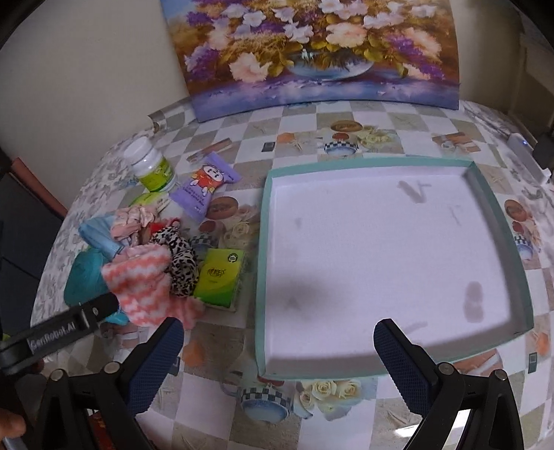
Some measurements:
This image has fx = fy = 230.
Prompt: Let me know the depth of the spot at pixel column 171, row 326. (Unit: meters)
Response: 0.086m

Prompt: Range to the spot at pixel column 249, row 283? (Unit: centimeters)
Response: 23.8cm

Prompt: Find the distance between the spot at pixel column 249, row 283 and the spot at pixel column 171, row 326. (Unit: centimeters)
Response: 15.4cm

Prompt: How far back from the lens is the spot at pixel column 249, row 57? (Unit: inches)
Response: 14.6in

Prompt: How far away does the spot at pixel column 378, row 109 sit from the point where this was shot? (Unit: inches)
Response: 14.2in

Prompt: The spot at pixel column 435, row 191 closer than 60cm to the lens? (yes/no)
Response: Yes

